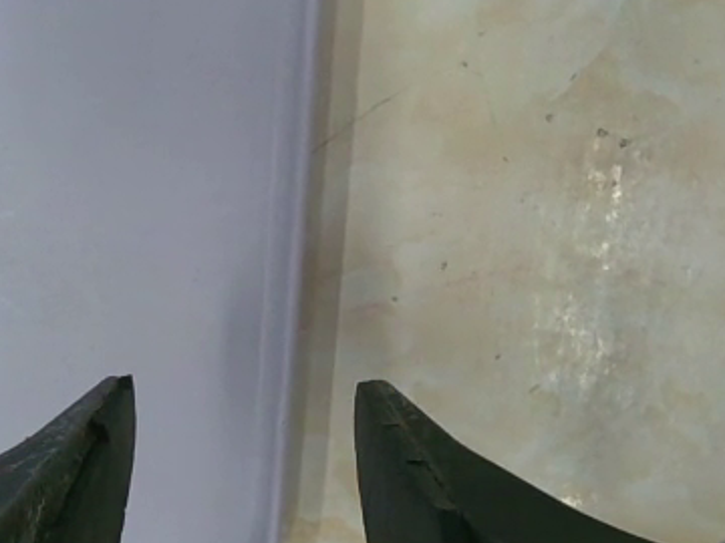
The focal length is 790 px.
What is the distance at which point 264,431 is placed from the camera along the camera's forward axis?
8.06 inches

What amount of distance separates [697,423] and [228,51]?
0.147m

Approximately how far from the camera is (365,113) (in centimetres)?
19.6

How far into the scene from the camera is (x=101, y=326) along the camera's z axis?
0.204 m

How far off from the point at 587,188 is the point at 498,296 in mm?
33

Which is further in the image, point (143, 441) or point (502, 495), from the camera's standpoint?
point (143, 441)

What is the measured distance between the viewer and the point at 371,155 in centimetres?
19.8

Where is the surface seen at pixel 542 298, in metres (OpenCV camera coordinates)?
(0.044, 0.007, 0.200)

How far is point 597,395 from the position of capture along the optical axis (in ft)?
0.664

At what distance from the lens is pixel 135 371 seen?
205 mm

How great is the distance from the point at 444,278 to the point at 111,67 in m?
0.099

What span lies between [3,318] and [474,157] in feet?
0.430

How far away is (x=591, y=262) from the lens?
0.651ft

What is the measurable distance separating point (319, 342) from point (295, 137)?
52mm

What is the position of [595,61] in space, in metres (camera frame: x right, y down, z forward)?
(0.054, -0.049, 0.193)

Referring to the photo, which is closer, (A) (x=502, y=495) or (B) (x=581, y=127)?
(A) (x=502, y=495)

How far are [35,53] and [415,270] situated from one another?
0.112 m

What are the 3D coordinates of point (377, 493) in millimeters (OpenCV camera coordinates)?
(2, 35, 125)

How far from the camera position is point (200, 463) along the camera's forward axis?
8.14 inches

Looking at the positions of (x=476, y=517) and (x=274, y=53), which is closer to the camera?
(x=476, y=517)

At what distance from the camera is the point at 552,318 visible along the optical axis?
200mm
